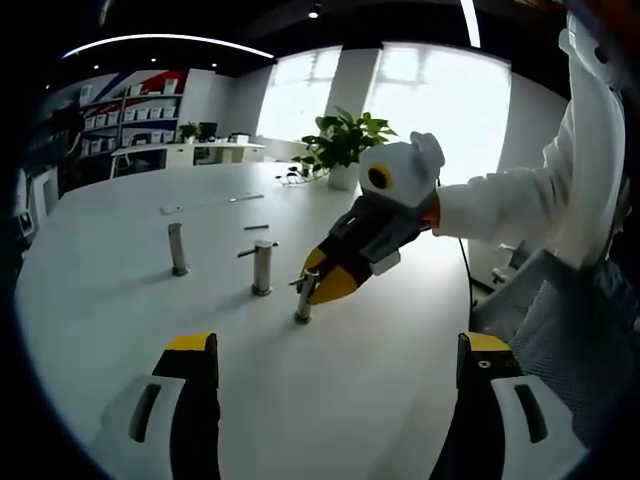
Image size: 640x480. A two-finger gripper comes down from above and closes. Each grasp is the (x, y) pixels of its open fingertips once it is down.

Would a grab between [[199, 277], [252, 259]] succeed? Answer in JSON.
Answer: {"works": false, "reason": "finger_hits_object"}

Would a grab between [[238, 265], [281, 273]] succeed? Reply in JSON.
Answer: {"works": true}

